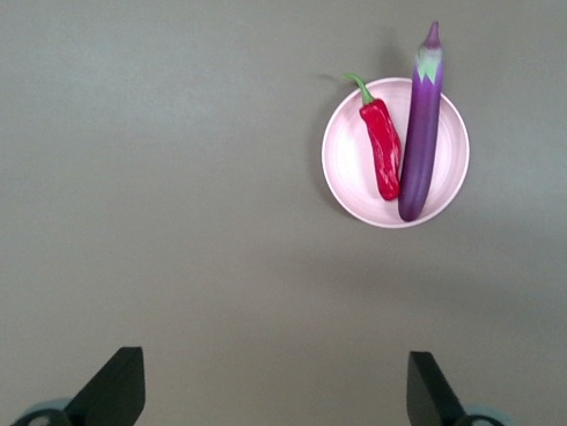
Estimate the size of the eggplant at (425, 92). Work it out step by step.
Real size ≈ 24.8 cm
Edge pixels: (411, 220), (434, 22)
Apparent size = √((434 − 411)² + (220 − 22)²) = 199 px
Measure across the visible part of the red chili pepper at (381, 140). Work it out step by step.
Real size ≈ 14.6 cm
Edge pixels: (366, 87), (397, 194)
Apparent size = √((397 − 366)² + (194 − 87)²) = 111 px
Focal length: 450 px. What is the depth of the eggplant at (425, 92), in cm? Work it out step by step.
Depth = focal length × real size ÷ apparent size = 450 × 24.8 ÷ 199 = 56.1 cm
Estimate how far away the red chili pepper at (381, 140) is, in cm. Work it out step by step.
Depth = focal length × real size ÷ apparent size = 450 × 14.6 ÷ 111 = 59.2 cm
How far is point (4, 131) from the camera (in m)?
0.599
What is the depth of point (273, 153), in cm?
61.7
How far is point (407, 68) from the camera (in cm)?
61.0
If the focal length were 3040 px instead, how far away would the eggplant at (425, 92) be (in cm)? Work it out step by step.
Depth = focal length × real size ÷ apparent size = 3040 × 24.8 ÷ 199 = 378.9 cm
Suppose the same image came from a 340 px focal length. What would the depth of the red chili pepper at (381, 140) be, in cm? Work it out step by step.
Depth = focal length × real size ÷ apparent size = 340 × 14.6 ÷ 111 = 44.7 cm
